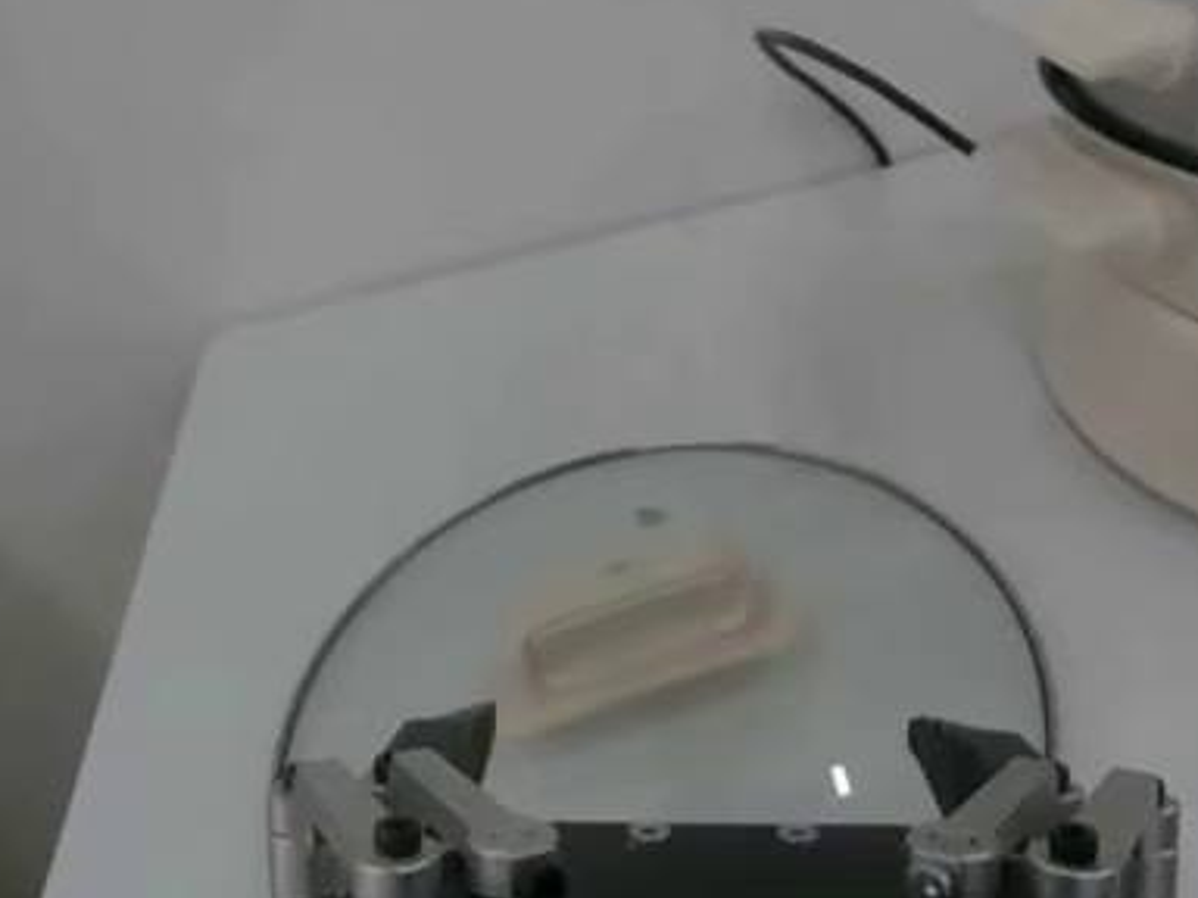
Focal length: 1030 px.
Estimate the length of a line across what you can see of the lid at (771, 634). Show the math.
Actual span: about 27.4 cm
Edge pixels: (332, 634), (1027, 634)
Span in pixels = 1027 - 332 = 695 px
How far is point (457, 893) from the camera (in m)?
0.149
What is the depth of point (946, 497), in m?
0.431
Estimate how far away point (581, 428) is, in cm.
51.1
